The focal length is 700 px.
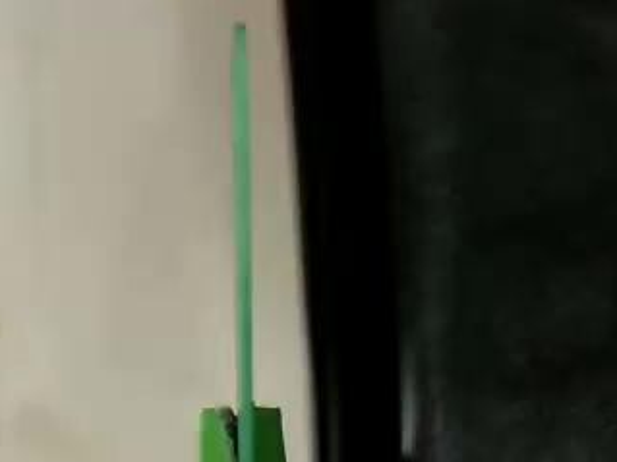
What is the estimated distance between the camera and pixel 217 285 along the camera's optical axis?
0.306m

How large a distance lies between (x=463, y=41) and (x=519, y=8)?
0.020 metres

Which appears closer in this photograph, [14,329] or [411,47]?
[411,47]

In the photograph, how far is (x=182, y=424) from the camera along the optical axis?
34.5cm

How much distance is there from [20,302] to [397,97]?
42.8cm

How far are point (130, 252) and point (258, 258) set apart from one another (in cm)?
11.4

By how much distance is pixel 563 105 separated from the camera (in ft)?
0.539

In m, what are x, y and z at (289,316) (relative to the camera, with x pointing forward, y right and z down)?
(0.269, -0.007, 0.033)

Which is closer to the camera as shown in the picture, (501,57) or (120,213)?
(501,57)

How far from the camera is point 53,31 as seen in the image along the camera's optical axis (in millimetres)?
421

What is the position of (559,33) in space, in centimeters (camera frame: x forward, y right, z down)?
(16.2, 6.3, -4.9)

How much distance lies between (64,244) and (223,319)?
18.5 centimetres

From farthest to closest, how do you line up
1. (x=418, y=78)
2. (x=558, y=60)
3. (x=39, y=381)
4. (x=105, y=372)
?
(x=39, y=381)
(x=105, y=372)
(x=418, y=78)
(x=558, y=60)

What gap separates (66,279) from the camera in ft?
1.452

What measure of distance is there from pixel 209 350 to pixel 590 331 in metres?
0.194

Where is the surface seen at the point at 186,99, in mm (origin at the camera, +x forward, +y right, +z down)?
(309, -54, -60)

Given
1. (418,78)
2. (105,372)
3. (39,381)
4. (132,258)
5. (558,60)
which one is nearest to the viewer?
(558,60)

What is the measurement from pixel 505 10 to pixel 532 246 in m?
0.062

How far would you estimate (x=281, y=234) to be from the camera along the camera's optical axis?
268mm

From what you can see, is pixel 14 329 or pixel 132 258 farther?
pixel 14 329

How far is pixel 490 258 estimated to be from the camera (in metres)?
0.186

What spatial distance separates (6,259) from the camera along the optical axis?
547mm

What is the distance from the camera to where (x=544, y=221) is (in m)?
0.172
